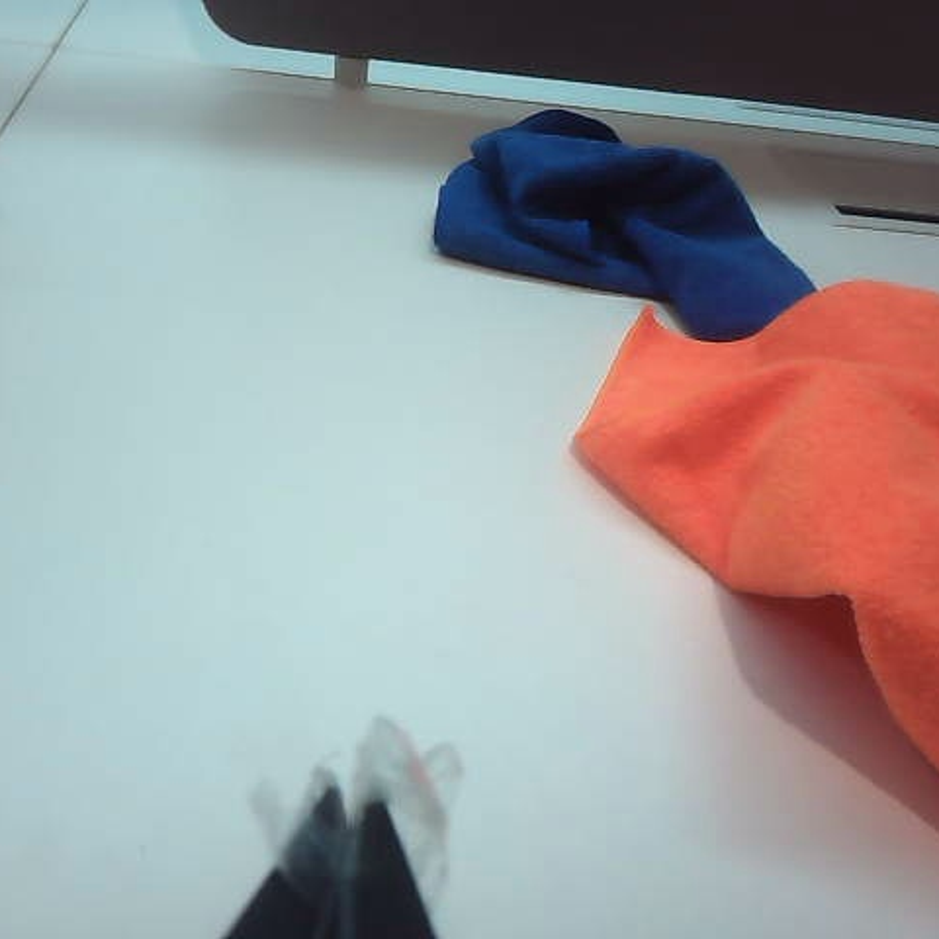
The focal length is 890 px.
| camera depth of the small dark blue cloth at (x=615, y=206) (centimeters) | 48.2 |
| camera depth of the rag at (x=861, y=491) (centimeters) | 27.1 |
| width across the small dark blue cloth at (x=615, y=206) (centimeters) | 7.9 |
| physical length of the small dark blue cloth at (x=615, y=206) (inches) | 8.0 |
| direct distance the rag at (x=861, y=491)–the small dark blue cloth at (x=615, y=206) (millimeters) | 261 |
